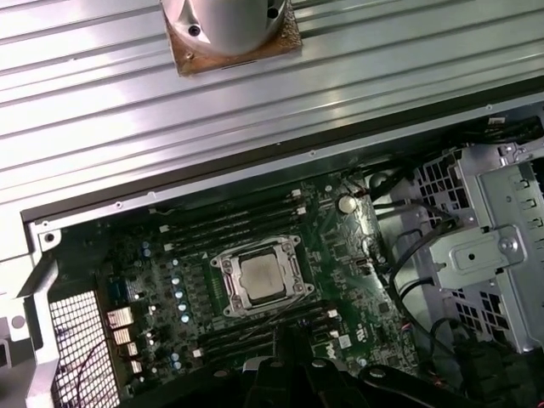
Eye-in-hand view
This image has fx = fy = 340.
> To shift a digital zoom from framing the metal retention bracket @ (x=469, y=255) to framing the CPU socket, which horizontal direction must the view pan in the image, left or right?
Left.
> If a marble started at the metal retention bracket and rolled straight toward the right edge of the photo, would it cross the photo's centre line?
No.
